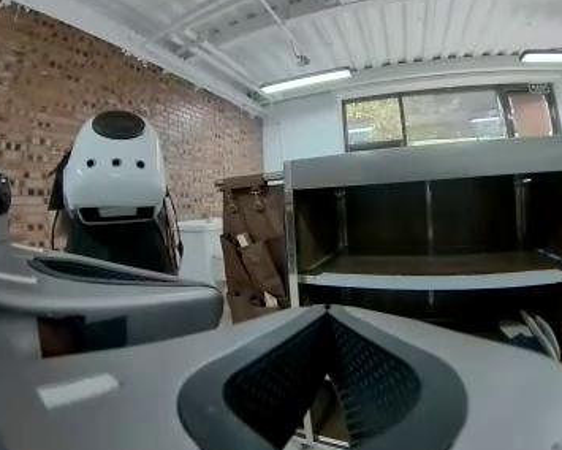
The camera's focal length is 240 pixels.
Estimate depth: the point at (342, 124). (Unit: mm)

3338 mm

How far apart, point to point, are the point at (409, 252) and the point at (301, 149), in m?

3.153 m

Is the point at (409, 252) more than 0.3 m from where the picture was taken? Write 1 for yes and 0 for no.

1

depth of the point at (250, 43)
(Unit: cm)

231.9 cm

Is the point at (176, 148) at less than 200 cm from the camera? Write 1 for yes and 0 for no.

0

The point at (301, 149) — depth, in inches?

143.4 in

